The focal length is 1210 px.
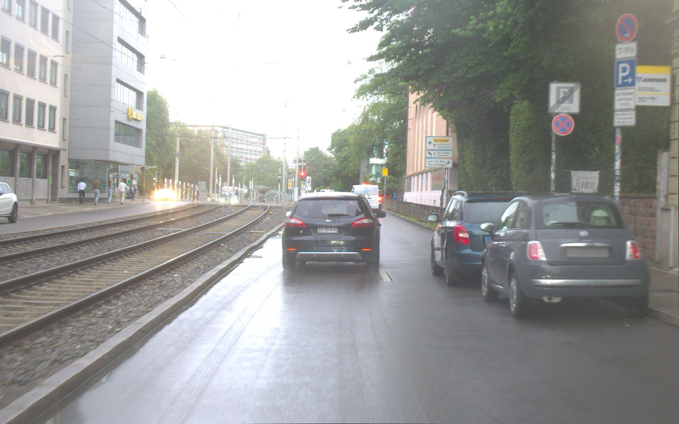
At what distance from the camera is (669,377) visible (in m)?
9.78

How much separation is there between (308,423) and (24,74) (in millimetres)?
65802

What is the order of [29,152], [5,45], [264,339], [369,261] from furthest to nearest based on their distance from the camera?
[29,152]
[5,45]
[369,261]
[264,339]

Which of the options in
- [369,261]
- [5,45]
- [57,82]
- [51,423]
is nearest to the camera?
[51,423]

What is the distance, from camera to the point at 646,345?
469 inches

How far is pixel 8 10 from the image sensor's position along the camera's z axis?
66.5m

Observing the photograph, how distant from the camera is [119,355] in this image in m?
10.5

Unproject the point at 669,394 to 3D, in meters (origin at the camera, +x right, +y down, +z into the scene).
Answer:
(2.49, 1.39, 9.08)

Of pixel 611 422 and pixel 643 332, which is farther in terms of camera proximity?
pixel 643 332

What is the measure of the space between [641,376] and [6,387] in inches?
198

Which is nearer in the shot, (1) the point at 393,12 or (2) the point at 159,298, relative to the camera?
(2) the point at 159,298

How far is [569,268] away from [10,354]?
6524 mm

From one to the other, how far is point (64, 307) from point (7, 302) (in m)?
1.04

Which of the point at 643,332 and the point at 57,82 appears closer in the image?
the point at 643,332

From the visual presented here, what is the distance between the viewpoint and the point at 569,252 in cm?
1410

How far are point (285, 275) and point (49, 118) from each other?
58.3m

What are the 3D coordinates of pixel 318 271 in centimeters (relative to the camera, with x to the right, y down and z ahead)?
(-34, 114, 2184)

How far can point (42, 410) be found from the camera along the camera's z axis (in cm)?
793

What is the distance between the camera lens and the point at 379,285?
70.6 feet

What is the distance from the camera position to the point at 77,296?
16.7 metres

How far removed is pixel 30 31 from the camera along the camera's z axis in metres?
71.5

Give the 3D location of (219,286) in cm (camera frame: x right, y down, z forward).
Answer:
(-183, 122, 1885)

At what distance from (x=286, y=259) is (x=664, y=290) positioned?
287 inches
